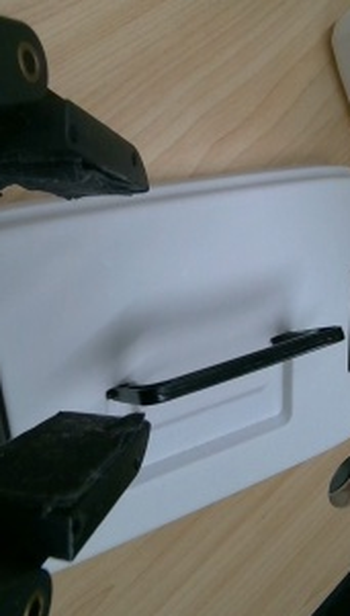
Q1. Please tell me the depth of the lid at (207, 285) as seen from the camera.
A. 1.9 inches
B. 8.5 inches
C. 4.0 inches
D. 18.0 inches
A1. B. 8.5 inches

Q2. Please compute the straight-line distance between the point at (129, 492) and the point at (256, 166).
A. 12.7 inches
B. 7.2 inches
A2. B. 7.2 inches

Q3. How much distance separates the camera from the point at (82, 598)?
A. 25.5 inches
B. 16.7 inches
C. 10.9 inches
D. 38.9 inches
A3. C. 10.9 inches

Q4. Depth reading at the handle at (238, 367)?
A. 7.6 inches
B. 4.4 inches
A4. A. 7.6 inches

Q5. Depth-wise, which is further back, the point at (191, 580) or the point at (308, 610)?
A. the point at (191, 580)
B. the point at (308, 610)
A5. B. the point at (308, 610)

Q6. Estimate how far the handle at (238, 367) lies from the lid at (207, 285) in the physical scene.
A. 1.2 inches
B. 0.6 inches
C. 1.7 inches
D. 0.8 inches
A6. C. 1.7 inches

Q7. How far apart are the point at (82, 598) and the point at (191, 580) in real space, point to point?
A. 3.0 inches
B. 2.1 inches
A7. A. 3.0 inches

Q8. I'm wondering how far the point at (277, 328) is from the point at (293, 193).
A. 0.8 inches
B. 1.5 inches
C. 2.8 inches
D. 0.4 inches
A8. C. 2.8 inches

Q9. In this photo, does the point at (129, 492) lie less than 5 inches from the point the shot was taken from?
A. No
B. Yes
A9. A. No

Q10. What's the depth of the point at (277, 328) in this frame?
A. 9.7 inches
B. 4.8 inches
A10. A. 9.7 inches

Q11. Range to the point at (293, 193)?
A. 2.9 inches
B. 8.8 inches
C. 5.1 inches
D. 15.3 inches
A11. B. 8.8 inches

